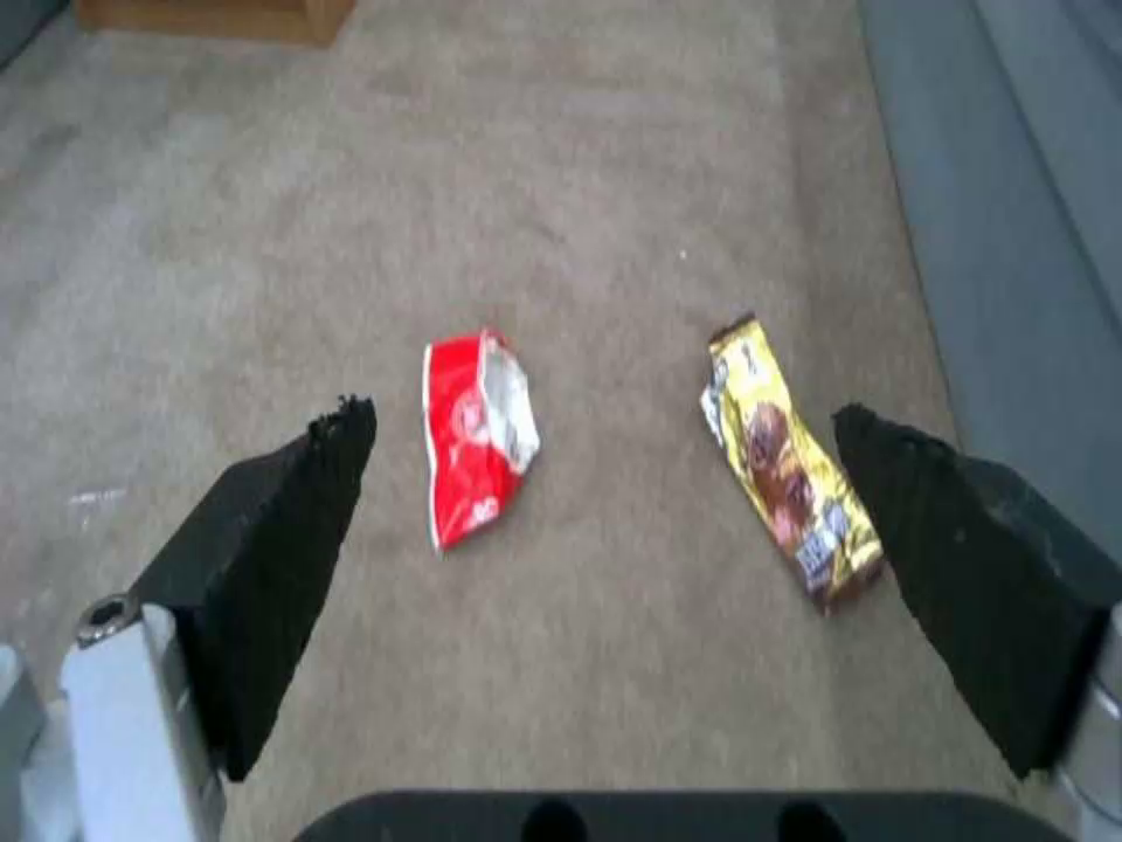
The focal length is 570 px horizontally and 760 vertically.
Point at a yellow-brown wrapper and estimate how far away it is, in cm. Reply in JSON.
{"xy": [795, 468], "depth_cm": 48.7}
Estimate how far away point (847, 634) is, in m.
0.435
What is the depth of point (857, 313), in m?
0.588
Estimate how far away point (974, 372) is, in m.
0.487
